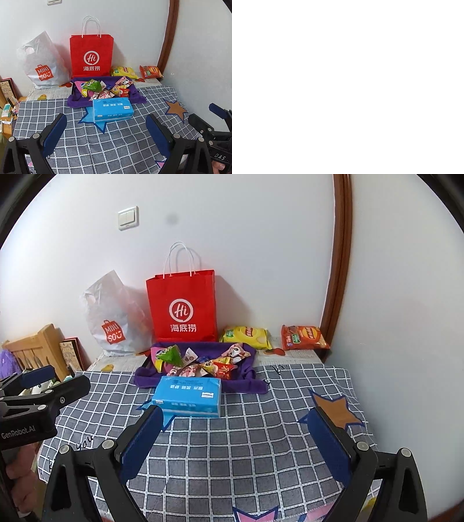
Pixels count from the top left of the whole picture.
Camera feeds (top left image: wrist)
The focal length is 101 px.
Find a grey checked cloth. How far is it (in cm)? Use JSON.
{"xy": [108, 149], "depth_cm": 28.7}
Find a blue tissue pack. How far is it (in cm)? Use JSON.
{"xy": [112, 108], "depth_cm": 37.6}
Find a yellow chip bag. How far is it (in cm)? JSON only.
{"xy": [123, 72], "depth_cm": 65.8}
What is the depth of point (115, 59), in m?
0.68
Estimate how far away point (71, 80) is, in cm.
54.9
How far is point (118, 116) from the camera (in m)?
0.38
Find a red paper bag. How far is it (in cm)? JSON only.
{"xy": [91, 56], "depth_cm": 52.5}
